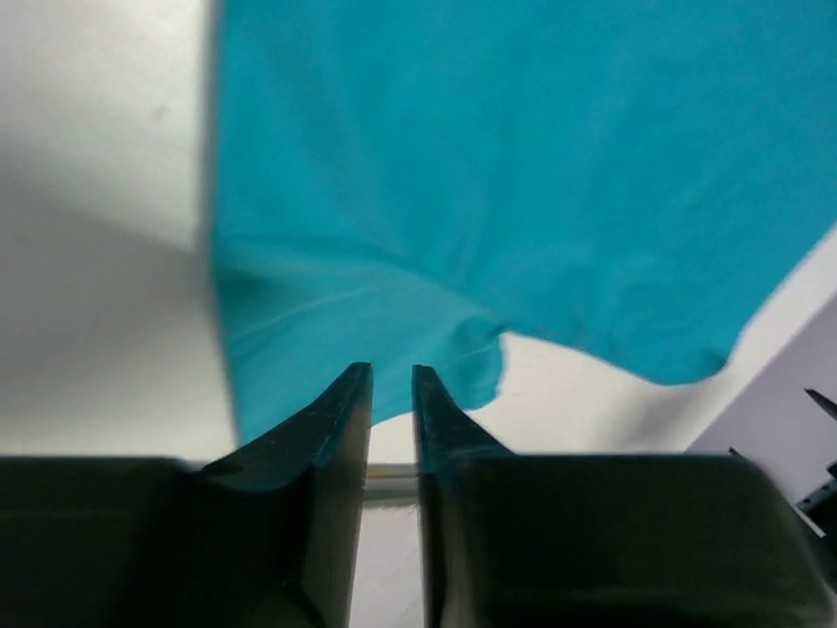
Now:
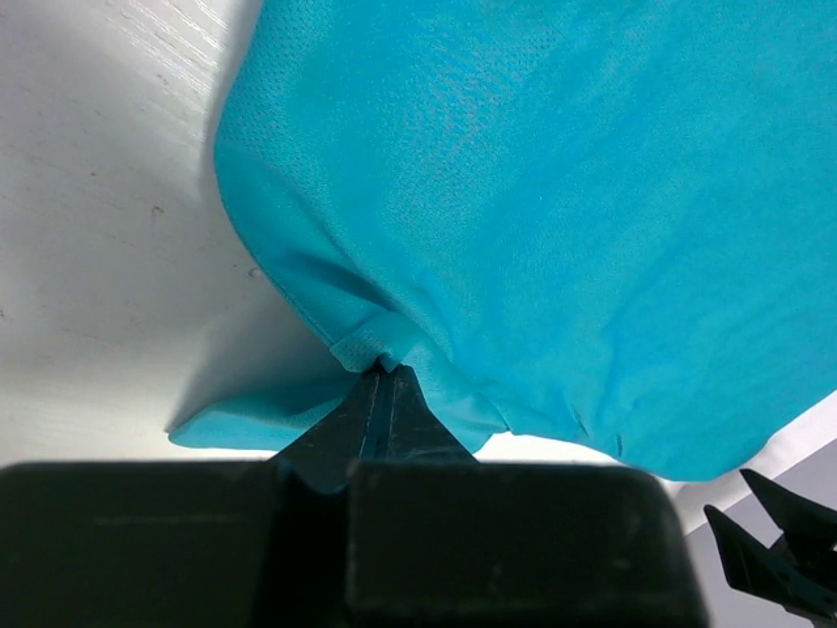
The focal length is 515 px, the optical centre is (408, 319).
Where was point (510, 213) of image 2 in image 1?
[489, 93]
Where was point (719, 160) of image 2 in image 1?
[664, 25]
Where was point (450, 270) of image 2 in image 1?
[443, 158]
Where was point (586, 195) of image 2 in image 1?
[553, 69]
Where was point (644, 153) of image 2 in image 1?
[598, 22]
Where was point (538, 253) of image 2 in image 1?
[518, 134]
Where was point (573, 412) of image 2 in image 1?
[571, 311]
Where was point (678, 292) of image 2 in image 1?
[646, 171]
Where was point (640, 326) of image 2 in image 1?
[618, 210]
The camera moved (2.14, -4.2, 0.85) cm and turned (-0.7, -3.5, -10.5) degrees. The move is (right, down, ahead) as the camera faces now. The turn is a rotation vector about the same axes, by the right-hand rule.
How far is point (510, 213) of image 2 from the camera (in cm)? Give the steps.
In image 1: (489, 93)
Lens distortion: small
Without the rotation = (489, 93) rotated by (0.7, 3.5, 10.5) degrees = (563, 104)
Parallax in y = 104 − 213 = -109 px
Pixels from centre = 104 − 319 = -215 px
Depth = (focal length × move down − pixels from centre × move ahead) / parallax = (515 × (-4.2) − (-215) × 0.85) / (-109) = (-2163 − (-182.75)) / (-109) = -1980.25 / (-109) = 18.2 cm
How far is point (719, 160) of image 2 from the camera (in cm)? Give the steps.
In image 1: (664, 25)
Lens distortion: small
Without the rotation = (664, 25) rotated by (0.7, 3.5, 10.5) degrees = (759, 63)
Parallax in y = 63 − 160 = -97 px
Pixels from centre = 63 − 319 = -256 px
Depth = (focal length × move down − pixels from centre × move ahead) / parallax = (515 × (-4.2) − (-256) × 0.85) / (-97) = (-2163 − (-217.6)) / (-97) = -1945.4 / (-97) = 20.1 cm
